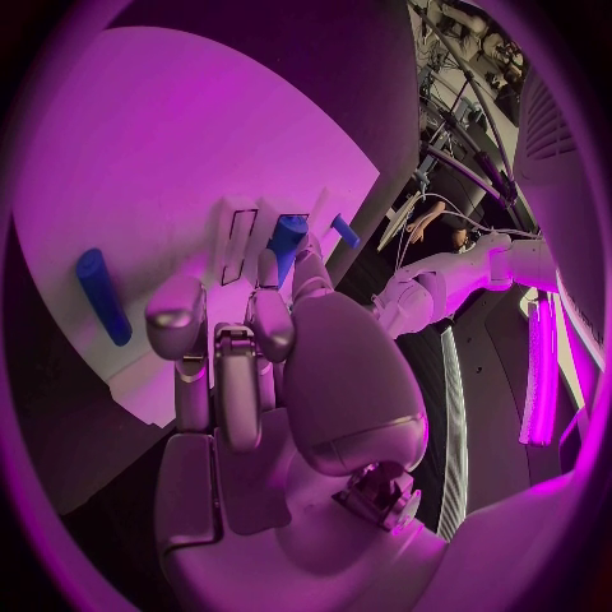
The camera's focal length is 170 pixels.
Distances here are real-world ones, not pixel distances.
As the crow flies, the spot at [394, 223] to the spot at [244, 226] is 159.8 cm.
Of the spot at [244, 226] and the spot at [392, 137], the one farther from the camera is the spot at [392, 137].
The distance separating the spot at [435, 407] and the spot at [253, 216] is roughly 225.2 cm.
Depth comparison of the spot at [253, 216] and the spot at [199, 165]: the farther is the spot at [253, 216].
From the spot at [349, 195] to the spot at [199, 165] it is 21.3 cm.
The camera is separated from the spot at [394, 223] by 133.6 cm.
